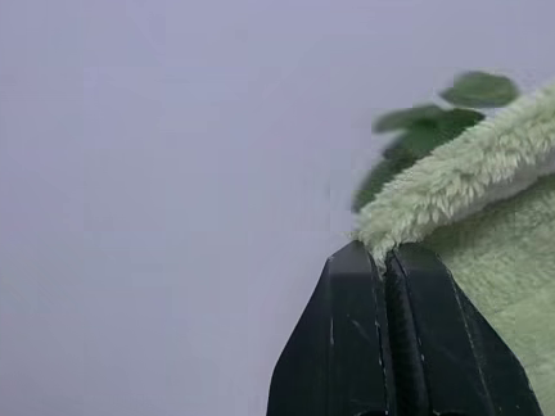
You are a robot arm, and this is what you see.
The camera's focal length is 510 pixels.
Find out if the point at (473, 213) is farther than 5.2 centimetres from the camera yes
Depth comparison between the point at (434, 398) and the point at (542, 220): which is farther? point at (542, 220)
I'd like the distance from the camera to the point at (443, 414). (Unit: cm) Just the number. 6.0
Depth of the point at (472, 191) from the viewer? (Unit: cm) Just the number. 8.8
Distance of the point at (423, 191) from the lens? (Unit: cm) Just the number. 8.7
